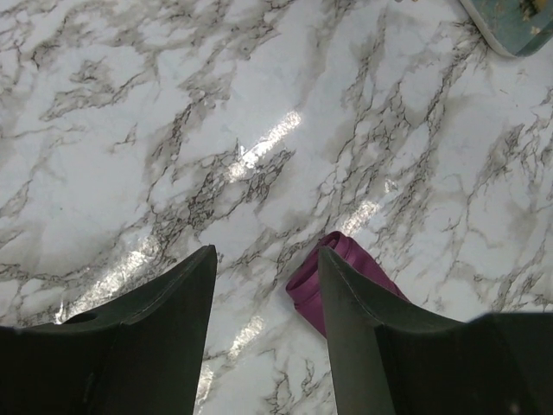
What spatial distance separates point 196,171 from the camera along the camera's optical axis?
31.1 cm

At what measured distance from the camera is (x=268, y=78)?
0.334 metres

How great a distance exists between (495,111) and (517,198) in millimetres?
110

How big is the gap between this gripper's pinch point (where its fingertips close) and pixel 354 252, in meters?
0.185

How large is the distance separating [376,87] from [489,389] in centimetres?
37.6

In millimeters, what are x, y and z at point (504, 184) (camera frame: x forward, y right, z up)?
(409, 275, 33)

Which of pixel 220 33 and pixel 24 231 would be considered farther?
pixel 220 33

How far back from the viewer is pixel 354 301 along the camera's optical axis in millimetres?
85

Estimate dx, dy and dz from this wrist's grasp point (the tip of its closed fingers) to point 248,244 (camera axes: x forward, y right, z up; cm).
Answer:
(17.2, -2.2, -1.2)

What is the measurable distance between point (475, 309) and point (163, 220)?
1.176ft

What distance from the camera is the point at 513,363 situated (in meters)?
0.030

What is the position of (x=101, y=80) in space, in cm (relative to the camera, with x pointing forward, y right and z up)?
(29.3, -15.5, 11.4)

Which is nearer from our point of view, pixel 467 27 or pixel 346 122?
pixel 346 122

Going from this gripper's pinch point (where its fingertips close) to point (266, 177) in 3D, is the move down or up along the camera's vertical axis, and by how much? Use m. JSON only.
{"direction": "up", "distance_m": 0.052}

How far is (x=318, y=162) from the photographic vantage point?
1.129ft

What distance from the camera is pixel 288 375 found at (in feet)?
1.070

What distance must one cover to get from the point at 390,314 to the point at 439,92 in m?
0.387

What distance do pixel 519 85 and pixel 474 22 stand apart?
3.90 inches

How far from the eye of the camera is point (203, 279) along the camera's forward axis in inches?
4.96

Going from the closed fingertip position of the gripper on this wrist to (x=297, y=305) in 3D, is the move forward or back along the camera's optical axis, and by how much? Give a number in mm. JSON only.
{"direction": "forward", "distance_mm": 162}

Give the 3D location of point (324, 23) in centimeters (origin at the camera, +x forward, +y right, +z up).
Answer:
(35.3, 4.8, 19.7)

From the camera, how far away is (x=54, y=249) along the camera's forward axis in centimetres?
27.8

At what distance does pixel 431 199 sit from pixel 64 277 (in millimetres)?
371

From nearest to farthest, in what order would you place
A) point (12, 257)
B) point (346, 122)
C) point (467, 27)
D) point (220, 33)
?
1. point (12, 257)
2. point (220, 33)
3. point (346, 122)
4. point (467, 27)

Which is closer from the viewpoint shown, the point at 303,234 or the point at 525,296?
the point at 303,234

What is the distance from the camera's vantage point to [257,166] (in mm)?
327

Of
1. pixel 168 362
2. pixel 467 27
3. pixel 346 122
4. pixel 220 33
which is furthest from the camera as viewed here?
pixel 467 27
